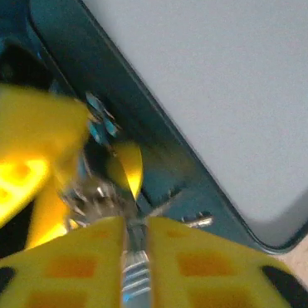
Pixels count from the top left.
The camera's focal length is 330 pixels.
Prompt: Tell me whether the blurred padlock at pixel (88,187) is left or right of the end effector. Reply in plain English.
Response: Looks like left.

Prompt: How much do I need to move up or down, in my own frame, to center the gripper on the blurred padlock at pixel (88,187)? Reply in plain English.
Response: It's 2 mm up.

